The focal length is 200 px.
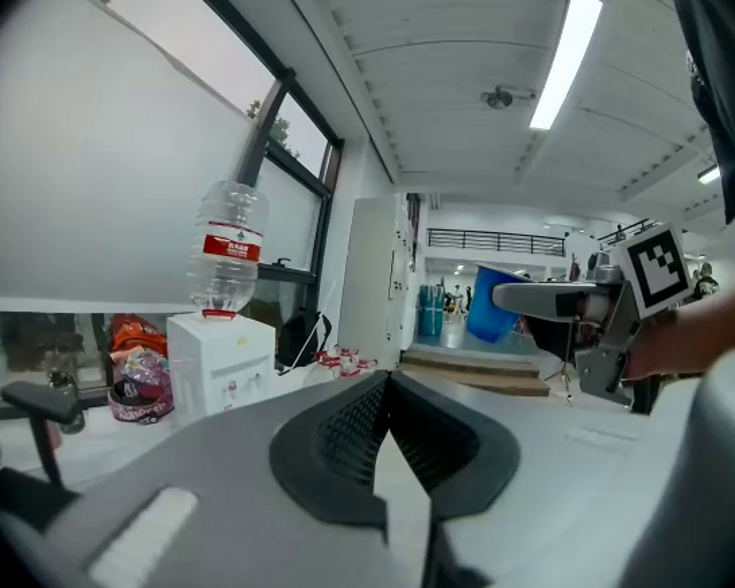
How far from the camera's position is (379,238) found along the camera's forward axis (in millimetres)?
1629

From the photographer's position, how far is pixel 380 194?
2.331 meters

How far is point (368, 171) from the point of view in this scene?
1.903 meters

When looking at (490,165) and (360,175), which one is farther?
(490,165)

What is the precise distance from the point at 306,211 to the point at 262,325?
4.044 feet

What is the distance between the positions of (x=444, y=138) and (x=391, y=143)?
63.7 cm

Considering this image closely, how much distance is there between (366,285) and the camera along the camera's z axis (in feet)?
5.431

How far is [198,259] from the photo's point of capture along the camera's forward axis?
20.54 inches

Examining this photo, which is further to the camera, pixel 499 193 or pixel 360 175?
pixel 499 193

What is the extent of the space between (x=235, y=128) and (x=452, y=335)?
381.7 cm

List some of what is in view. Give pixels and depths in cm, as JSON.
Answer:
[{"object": "dispenser", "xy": [221, 362], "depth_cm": 51.3}]

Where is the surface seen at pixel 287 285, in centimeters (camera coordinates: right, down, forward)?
(-70.0, -7.1, 174.3)

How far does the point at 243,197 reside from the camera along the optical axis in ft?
1.838

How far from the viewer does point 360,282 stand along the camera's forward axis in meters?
1.673

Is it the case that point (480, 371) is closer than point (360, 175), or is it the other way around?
point (360, 175)

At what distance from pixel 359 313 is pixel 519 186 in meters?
2.633

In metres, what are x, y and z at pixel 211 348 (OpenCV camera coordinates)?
(-0.425, 0.153, 0.483)

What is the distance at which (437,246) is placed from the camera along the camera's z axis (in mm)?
6234
